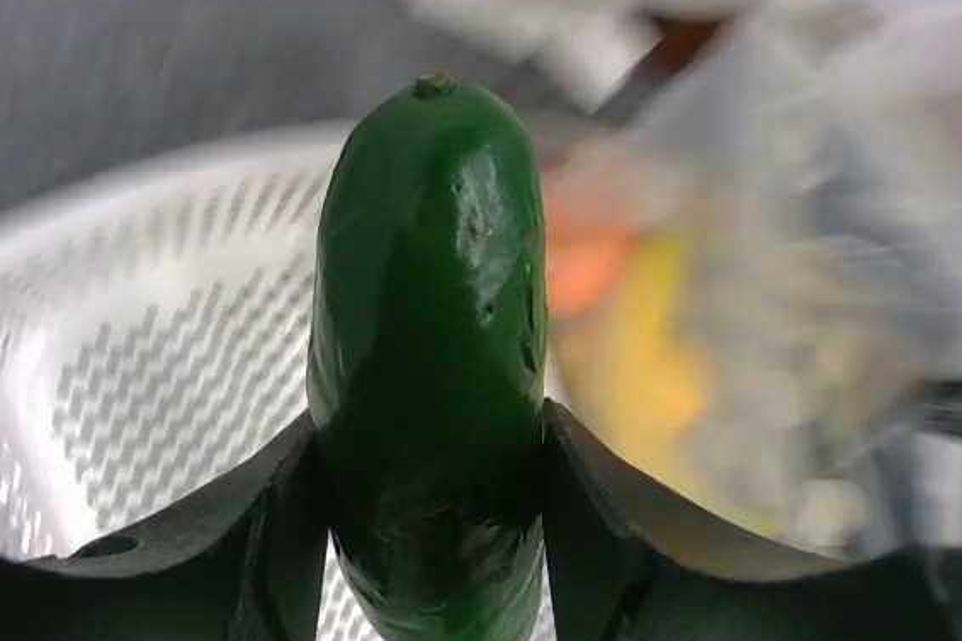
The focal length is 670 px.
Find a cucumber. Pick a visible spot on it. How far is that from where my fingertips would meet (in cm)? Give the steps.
Where the fingertips would meet: pixel (437, 420), depth ≈ 14.9 cm
Cucumber: pixel (429, 325), depth ≈ 10.1 cm
Ahead = object depth − fingertip depth = 10.1 − 14.9 = -4.8 cm
Right of the fingertips ≈ -0.1 cm
Down from the fingertips ≈ -2.0 cm
Total distance = √(ahead² + right² + down²) = √((-4.8)² + (-0.1)² + (-2.0)²) = 5.2 cm
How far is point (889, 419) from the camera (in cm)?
21.7
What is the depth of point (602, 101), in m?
0.454
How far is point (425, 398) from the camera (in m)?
0.106
